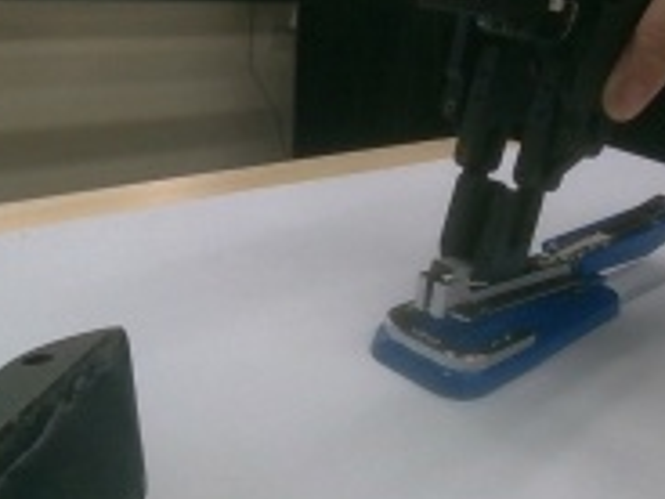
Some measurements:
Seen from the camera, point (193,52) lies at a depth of 68 inches.
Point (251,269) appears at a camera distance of 16 inches.
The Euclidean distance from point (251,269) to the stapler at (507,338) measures 6 inches.
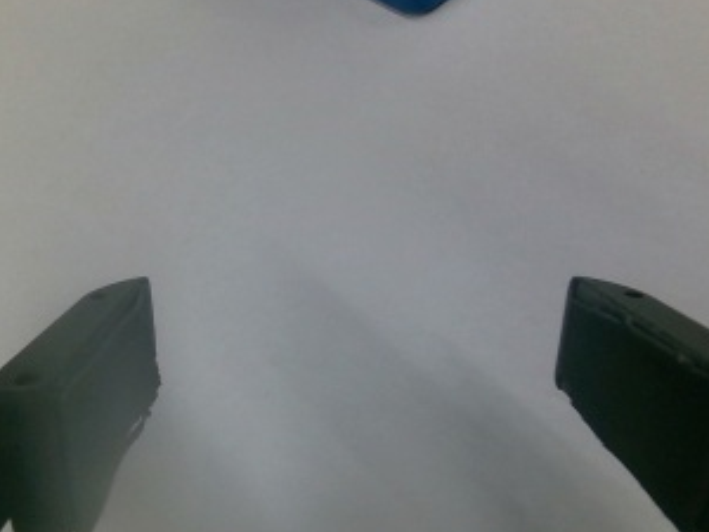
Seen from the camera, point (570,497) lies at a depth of 5 inches.
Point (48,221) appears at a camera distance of 6 inches.
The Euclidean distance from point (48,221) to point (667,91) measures 8 inches.
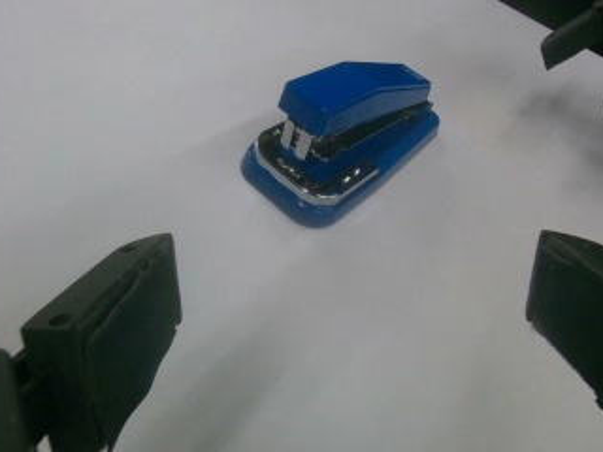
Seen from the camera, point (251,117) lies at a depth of 9 inches.
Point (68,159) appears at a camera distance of 7 inches.
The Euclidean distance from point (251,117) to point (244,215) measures 3 inches.
